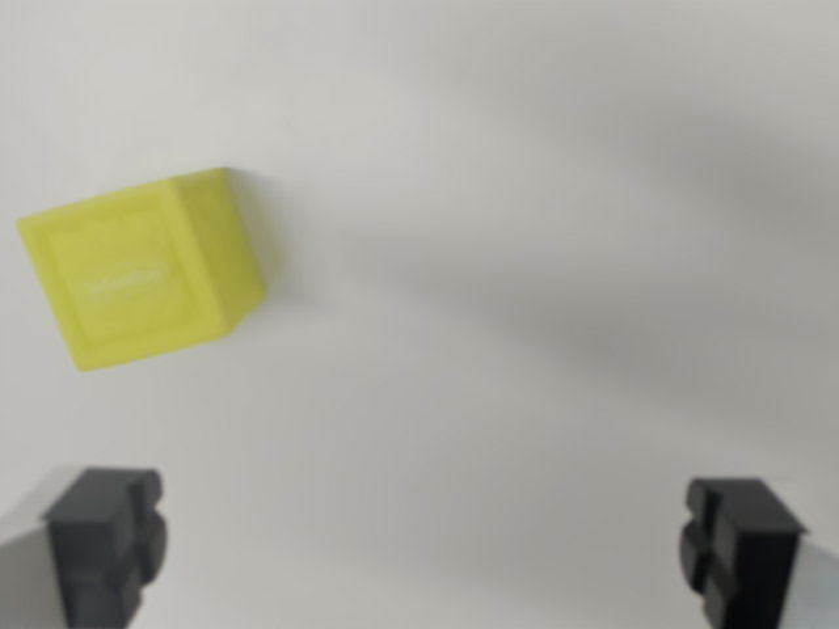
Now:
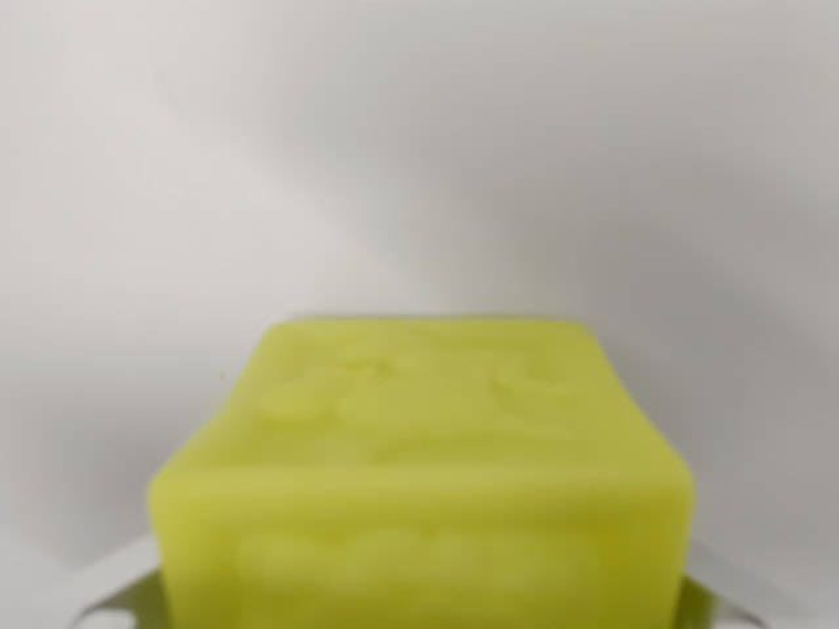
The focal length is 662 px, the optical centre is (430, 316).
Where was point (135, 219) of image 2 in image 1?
[16, 173]
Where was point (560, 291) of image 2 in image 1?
[208, 158]
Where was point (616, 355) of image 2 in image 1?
[245, 182]
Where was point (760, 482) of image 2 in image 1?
[337, 228]
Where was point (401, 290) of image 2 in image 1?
[138, 176]
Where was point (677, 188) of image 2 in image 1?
[238, 97]
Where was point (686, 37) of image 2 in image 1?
[214, 32]
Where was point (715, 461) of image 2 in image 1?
[311, 222]
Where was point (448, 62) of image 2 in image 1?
[121, 70]
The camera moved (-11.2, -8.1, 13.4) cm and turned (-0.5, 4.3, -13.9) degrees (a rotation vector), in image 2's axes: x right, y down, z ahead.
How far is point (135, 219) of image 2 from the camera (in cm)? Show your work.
In image 1: (16, 173)
Lens distortion: small
Corrected for the turn = (16, 173) rotated by (0.5, -4.3, 13.9) degrees = (-7, 53)
Disparity in y = 53 − 219 = -166 px
Pixels from centre = 53 − 316 = -263 px
Depth = (focal length × move down − pixels from centre × move ahead) / disparity = (662 × (-8.1) − (-263) × 13.4) / (-166) = (-5362.2 − (-3524.2)) / (-166) = -1838 / (-166) = 11.1 cm
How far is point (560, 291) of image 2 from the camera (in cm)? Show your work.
In image 1: (208, 158)
Lens distortion: small
Corrected for the turn = (208, 158) rotated by (0.5, -4.3, 13.9) degrees = (198, 91)
Disparity in x = 198 − 560 = -362 px
Pixels from centre = 198 − 430 = -232 px
Depth = (focal length × move right − pixels from centre × move ahead) / disparity = (662 × (-11.2) − (-232) × 13.4) / (-362) = (-7414.4 − (-3108.8)) / (-362) = -4305.6 / (-362) = 11.9 cm
